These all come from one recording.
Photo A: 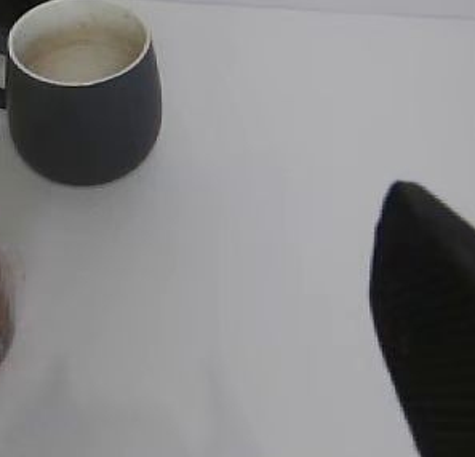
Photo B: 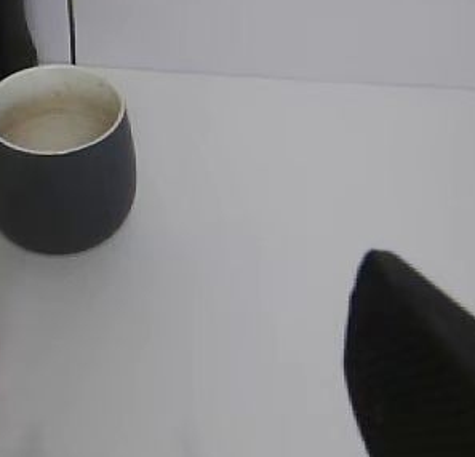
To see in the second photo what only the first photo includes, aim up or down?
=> Down.
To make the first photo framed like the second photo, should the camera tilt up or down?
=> Up.
